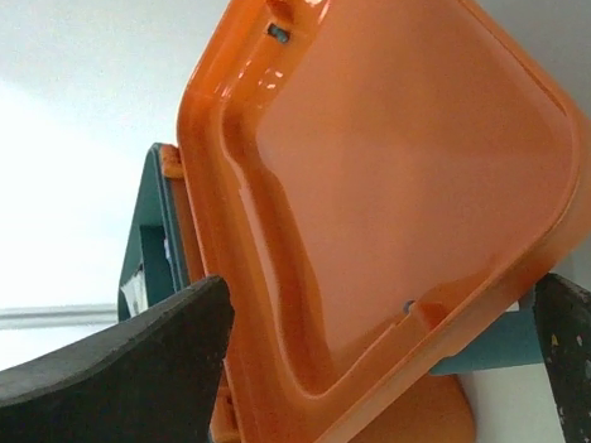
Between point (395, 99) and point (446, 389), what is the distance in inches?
5.70

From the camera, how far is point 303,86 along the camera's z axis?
261 millimetres

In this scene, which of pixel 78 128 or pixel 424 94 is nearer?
pixel 424 94

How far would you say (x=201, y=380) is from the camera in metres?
0.13

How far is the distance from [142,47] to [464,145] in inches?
17.40

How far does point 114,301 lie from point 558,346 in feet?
3.36

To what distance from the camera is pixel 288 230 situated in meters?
0.25

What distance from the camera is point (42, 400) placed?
74 millimetres

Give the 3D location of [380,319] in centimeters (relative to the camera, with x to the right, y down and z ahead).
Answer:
(2.9, 3.4, 18.3)

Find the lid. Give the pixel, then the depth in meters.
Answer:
(387,171), 0.198 meters

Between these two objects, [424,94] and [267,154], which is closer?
[424,94]

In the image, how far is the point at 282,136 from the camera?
0.27 m

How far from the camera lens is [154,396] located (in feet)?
0.34

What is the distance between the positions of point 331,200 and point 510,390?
12.0 centimetres

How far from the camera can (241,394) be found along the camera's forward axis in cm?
20.9

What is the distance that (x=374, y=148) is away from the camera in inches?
8.14

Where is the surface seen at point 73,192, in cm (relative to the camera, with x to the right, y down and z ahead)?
(-27.3, -3.7, 73.2)

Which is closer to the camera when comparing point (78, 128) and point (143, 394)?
point (143, 394)
